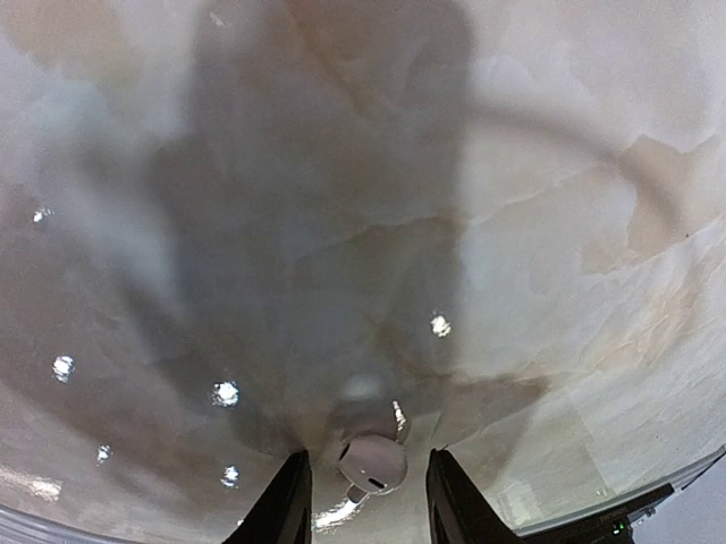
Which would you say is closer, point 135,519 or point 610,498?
point 135,519

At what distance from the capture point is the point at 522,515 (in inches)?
6.35

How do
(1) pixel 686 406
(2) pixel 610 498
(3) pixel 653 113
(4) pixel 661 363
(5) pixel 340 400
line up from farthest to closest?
(2) pixel 610 498
(1) pixel 686 406
(4) pixel 661 363
(5) pixel 340 400
(3) pixel 653 113

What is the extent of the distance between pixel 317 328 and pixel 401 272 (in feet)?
0.059

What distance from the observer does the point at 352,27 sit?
4.2 cm

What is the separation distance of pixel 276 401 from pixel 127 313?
0.036 m

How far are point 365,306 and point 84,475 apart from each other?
114 millimetres

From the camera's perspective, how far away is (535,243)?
0.213 ft

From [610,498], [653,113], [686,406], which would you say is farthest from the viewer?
[610,498]

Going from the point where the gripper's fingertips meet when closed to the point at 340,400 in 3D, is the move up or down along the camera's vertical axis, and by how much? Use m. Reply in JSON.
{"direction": "up", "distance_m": 0.024}

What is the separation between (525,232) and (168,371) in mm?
73

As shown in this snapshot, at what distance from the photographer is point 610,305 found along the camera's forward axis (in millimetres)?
78

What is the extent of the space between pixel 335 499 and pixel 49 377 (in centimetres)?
9.1

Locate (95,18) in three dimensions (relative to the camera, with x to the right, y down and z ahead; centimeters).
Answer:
(-3.5, -3.3, 3.5)

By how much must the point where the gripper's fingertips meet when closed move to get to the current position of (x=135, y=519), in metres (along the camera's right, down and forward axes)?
(-0.092, 0.046, 0.019)

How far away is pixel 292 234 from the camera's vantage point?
2.26 inches

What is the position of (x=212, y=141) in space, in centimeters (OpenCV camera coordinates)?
(-2.1, -1.7, 4.8)

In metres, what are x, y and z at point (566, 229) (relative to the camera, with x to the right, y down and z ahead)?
(0.037, -0.008, 0.064)

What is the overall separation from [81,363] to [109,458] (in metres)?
0.043

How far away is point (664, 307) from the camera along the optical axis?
8.4cm

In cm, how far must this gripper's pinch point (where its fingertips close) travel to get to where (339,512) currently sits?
4.3

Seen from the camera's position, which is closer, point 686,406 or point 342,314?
point 342,314

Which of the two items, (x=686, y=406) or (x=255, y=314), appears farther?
(x=686, y=406)

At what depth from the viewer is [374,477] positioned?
0.082m

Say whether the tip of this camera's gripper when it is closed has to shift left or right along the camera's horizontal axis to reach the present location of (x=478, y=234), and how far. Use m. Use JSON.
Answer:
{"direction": "right", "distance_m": 0.018}

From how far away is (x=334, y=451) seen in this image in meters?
0.092

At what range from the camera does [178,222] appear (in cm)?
5.3
